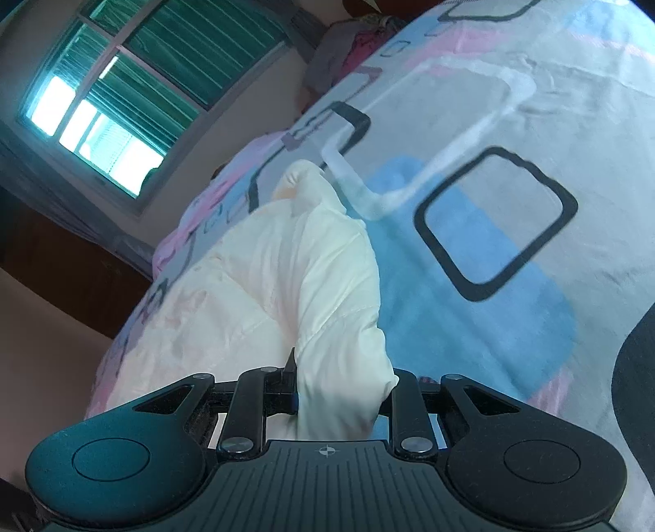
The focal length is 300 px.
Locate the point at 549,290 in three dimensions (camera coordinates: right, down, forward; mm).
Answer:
(129, 5, 145)

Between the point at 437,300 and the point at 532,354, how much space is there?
76mm

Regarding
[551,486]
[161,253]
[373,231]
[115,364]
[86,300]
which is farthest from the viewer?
[86,300]

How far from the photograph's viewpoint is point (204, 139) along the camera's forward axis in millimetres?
1726

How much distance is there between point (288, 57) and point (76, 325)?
2753mm

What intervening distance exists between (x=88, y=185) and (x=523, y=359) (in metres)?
2.441

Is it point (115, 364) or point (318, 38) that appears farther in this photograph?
point (318, 38)

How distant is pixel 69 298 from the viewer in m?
1.885

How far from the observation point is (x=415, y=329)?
0.199m

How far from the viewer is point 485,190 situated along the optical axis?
21.0cm

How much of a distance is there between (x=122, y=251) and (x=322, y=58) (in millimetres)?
1810

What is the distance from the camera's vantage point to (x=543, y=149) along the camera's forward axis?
185 mm

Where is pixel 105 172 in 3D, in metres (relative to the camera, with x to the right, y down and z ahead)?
(-1.625, -0.800, 1.676)

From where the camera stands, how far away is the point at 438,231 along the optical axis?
0.224 meters

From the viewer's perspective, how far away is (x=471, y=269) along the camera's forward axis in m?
0.190

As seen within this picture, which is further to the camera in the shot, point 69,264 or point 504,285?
point 69,264

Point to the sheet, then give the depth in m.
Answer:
(511, 143), 0.210 m

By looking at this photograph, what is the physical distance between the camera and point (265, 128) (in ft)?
5.895
